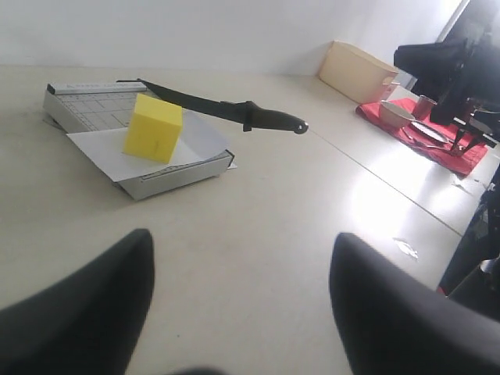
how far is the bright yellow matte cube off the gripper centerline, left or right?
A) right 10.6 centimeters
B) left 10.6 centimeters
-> B) left 10.6 centimeters
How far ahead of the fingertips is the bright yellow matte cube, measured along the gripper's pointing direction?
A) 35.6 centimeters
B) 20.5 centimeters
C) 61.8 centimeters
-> A) 35.6 centimeters
